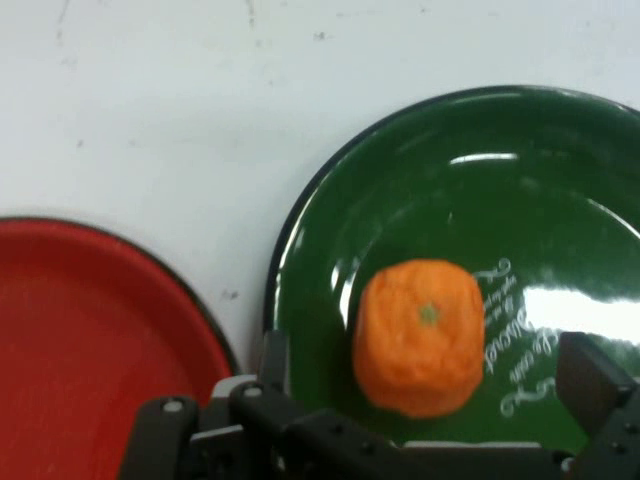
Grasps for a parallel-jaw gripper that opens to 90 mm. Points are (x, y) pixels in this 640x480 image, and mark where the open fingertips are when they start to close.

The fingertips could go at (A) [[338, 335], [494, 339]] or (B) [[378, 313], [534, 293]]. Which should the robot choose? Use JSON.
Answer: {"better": "A", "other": "finger_hits_object"}

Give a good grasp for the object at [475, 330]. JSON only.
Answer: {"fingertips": [[329, 342], [503, 349]]}

